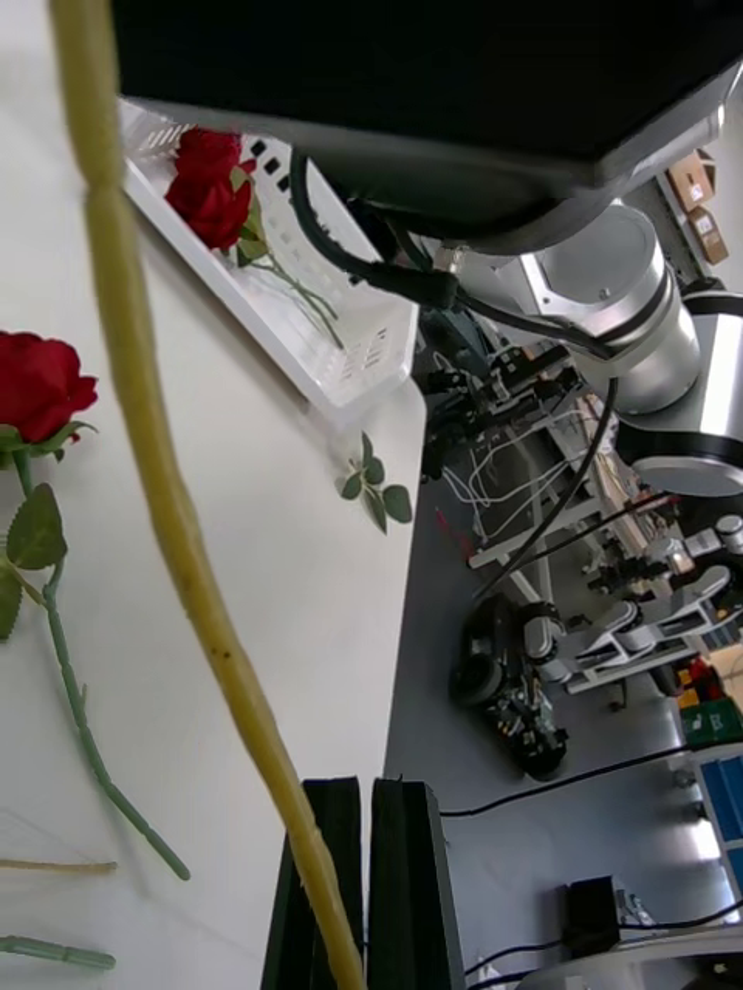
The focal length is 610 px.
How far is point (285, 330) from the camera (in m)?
0.725
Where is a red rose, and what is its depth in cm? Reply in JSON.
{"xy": [37, 390], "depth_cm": 31.3}
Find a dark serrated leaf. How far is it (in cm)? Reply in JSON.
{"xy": [37, 534], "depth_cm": 30.7}
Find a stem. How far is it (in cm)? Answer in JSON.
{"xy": [76, 699], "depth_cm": 32.1}
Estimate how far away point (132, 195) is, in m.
0.564
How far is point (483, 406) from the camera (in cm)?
112.2
